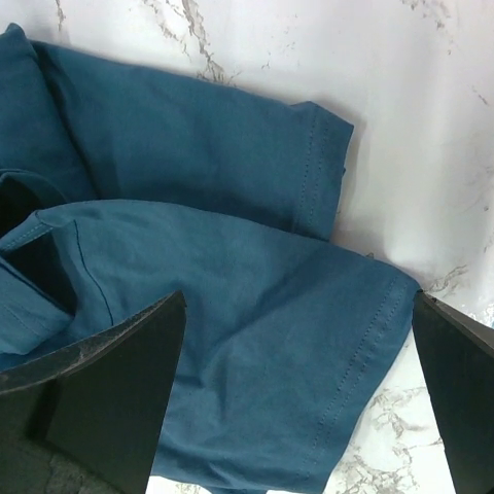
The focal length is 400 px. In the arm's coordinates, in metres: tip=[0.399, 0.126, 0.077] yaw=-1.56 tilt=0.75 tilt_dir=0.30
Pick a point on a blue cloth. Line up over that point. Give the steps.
Blue cloth: at (298, 319)
Going straight down, the gripper lands at: (322, 277)
Offset right in the image ≈ -0.010 m
Offset up in the image ≈ -0.021 m
Image right, in the arm's axes = (cos(yaw), sin(yaw)) = (cos(-1.56), sin(-1.56)) = (0.011, -1.000)
Image up, in the arm's axes = (-sin(yaw), cos(yaw)) = (1.000, 0.011)
Move = offset right · image right + offset up · image up = -0.010 · (0.011, -1.000) + (-0.021) · (1.000, 0.011) = (-0.021, 0.010) m
Target = tip + move = (0.399, 0.126) + (-0.021, 0.010) = (0.378, 0.136) m
Length of the move = √((-0.021)² + 0.010²) = 0.023 m
Lined up before the move (within 0.02 m)? 0.023 ≥ 0.02, so no
